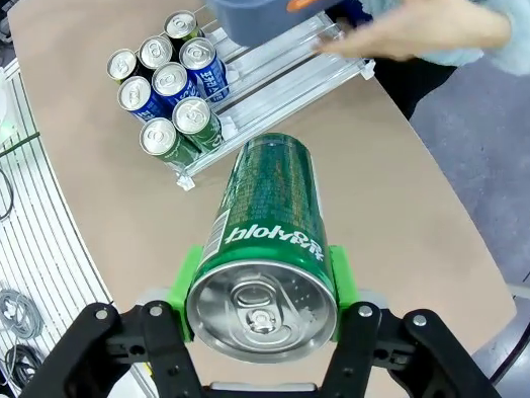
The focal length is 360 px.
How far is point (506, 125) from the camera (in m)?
1.432
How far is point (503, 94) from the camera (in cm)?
145.8
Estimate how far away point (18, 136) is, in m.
0.808
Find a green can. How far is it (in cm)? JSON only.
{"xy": [261, 304], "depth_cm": 10.7}
